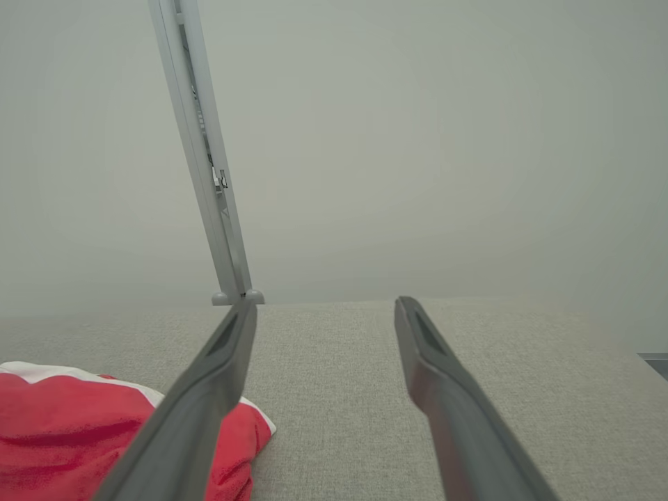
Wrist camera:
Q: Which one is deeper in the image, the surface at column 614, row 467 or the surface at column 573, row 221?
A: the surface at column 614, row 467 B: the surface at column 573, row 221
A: B
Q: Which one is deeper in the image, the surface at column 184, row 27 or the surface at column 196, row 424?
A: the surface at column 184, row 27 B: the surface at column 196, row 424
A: A
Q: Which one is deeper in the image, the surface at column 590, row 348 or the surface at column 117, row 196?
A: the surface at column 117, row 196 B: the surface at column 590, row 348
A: A
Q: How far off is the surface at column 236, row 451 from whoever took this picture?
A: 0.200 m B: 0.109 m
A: A
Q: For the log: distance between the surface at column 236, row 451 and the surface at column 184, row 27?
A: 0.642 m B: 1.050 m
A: A
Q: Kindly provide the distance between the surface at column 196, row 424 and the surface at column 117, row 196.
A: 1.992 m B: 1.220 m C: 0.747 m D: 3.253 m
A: C
